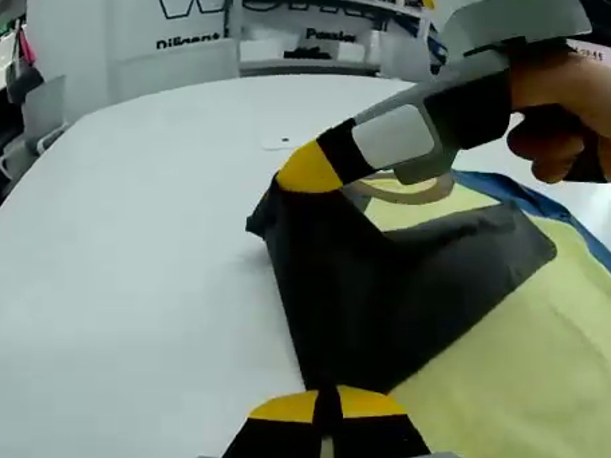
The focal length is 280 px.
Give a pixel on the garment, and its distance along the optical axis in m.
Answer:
[398,277], 0.164 m

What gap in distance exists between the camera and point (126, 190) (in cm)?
25.5

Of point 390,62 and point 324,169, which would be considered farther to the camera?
point 390,62

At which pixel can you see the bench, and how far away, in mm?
(123,251), 187 mm

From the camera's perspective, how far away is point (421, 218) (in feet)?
0.727

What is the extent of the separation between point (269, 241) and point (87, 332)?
13.2 cm

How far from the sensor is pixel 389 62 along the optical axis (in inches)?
70.57

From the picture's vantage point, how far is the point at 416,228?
0.681 feet

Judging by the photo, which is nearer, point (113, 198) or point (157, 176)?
point (113, 198)

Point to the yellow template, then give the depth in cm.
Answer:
(539, 398), 9.8 cm

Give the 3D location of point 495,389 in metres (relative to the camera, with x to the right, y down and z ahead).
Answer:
(0.101, 0.082, 0.108)

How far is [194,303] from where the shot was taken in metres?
0.155

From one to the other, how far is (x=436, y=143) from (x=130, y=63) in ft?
3.230

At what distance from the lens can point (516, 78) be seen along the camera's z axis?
0.236 feet

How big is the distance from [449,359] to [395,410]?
6.6 centimetres

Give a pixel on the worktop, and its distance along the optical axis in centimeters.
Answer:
(110, 277), 16.5 centimeters

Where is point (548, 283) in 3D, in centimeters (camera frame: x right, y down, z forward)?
(20.4, 3.8, 17.1)

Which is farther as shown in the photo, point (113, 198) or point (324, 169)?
point (113, 198)

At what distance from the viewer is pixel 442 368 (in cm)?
12.0

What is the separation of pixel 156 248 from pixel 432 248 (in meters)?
0.199

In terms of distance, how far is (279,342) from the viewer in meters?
0.138
